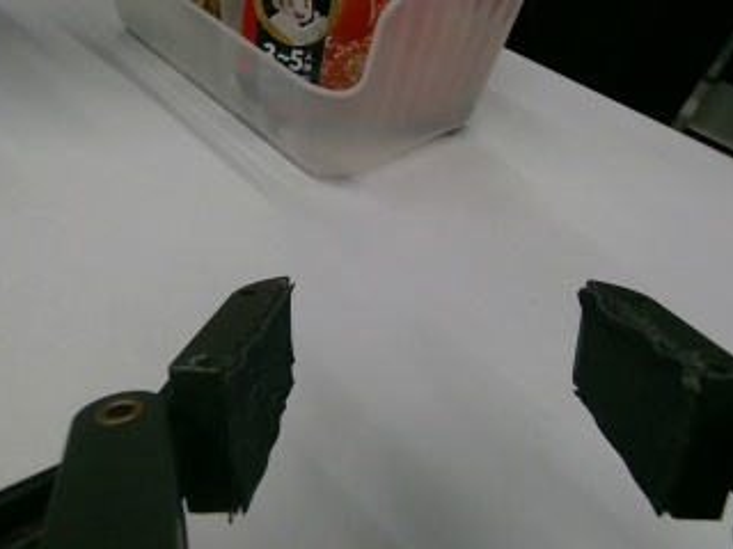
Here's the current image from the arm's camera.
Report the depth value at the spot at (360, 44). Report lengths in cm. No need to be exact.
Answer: 24 cm
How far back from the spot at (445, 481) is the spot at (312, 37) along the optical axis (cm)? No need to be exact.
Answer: 8 cm
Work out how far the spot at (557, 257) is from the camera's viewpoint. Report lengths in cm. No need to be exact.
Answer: 24 cm
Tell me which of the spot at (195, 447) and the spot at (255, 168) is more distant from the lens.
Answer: The spot at (255, 168)
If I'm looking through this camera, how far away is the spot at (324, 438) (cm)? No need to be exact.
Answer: 16 cm
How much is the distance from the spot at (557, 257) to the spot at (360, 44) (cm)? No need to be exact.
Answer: 14 cm
